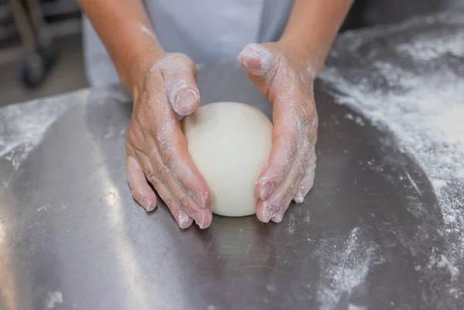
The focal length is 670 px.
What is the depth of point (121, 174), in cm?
70.4
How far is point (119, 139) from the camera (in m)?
0.751
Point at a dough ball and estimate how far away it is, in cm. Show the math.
Pixel: (229, 153)
Edge pixels: (222, 102), (238, 215)
Apparent span = √((238 - 222)² + (215 - 102)²) = 114 px
Actual span ≈ 11.0 cm
Depth = focal length × actual span / apparent span = 670 × 11.0 / 114 = 64.6 cm
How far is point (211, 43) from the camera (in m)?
0.839
